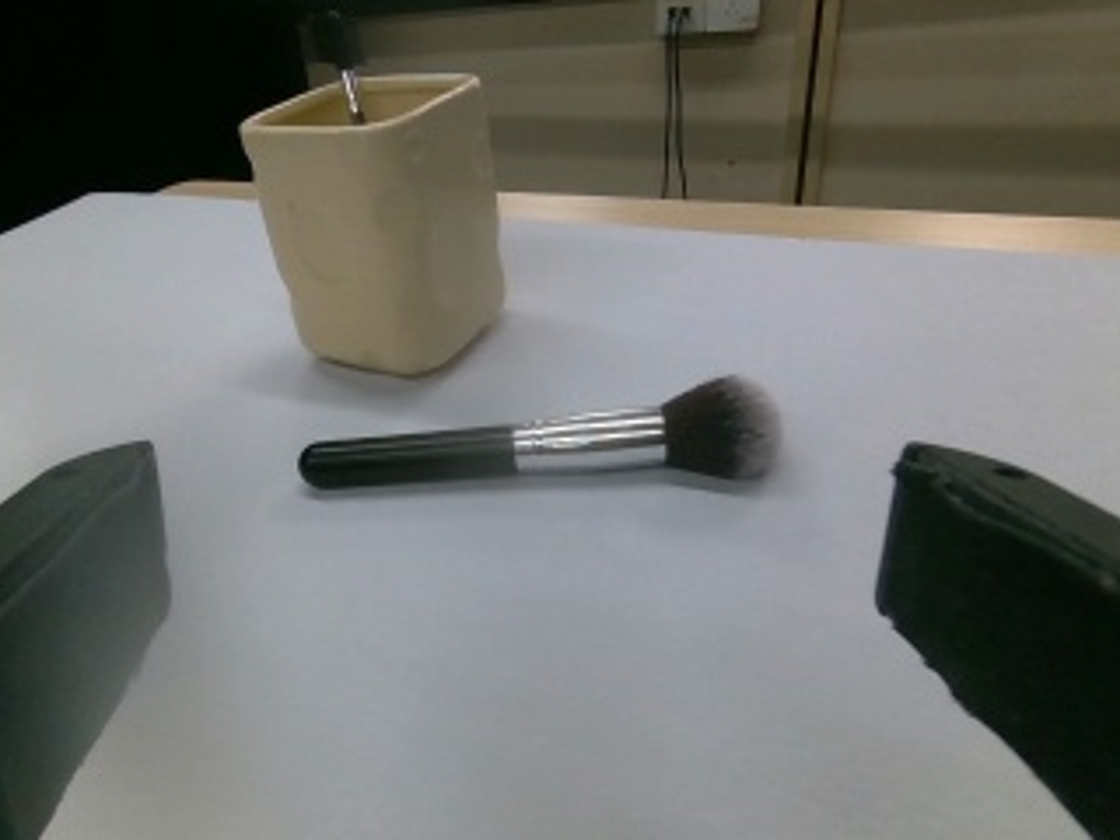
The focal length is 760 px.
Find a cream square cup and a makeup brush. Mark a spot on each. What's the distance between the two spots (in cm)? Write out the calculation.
Cream square cup: at (383, 218), depth ≈ 28.2 cm
Makeup brush: at (547, 442), depth ≈ 25.7 cm
Offset across the image ≈ 10.1 cm
Depth offset = 28.2 - 25.7 = 2.5 cm
Distance = √(offset across the image² + depth offset²) = √(10.1² + 2.5²) = 10.4 cm
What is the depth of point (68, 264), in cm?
52.4
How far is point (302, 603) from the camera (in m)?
0.232
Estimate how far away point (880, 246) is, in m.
0.369
